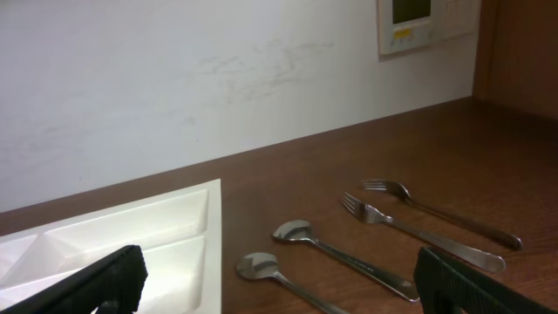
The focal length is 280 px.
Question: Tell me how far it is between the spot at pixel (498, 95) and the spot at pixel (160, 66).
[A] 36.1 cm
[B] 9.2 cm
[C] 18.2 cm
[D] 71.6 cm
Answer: D

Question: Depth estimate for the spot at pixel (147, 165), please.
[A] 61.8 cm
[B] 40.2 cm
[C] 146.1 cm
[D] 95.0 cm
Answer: A

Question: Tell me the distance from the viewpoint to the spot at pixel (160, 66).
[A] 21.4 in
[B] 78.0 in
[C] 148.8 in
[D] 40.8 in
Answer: A

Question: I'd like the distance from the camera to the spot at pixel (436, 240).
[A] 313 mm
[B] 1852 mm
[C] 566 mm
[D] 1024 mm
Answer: A

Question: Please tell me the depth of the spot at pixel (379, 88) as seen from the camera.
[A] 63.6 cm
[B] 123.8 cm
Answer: A

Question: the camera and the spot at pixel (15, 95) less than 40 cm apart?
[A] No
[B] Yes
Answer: A

